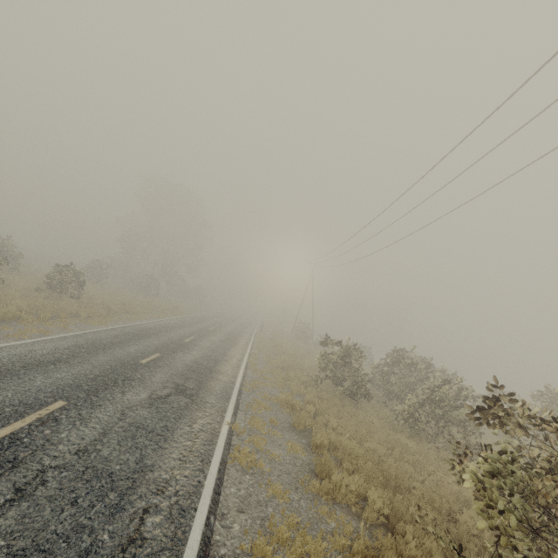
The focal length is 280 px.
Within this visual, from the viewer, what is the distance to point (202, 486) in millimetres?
5098

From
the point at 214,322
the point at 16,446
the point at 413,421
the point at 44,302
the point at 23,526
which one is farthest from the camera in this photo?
the point at 214,322

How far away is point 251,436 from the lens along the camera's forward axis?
784 centimetres

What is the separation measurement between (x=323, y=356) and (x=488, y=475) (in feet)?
33.9

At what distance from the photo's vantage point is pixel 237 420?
8.48 metres

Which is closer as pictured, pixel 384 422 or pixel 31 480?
pixel 31 480

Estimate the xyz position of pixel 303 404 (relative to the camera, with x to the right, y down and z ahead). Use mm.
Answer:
(1027, 5171, 11531)

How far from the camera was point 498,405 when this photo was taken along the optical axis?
4930mm

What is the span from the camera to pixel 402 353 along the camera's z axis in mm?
17578

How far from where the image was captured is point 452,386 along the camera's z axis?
11.5m

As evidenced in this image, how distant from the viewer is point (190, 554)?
377 cm

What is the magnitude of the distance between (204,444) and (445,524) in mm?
5671

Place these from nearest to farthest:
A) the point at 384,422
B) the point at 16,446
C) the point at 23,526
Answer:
the point at 23,526 → the point at 16,446 → the point at 384,422

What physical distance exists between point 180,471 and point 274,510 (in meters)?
1.93

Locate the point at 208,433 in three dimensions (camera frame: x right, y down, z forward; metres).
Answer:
(-1.75, 3.85, 6.95)

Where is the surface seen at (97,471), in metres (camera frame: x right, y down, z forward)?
(-2.99, 3.16, 4.59)

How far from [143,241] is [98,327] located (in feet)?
109

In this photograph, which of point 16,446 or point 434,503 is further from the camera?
point 434,503

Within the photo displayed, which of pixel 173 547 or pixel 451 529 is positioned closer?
pixel 173 547
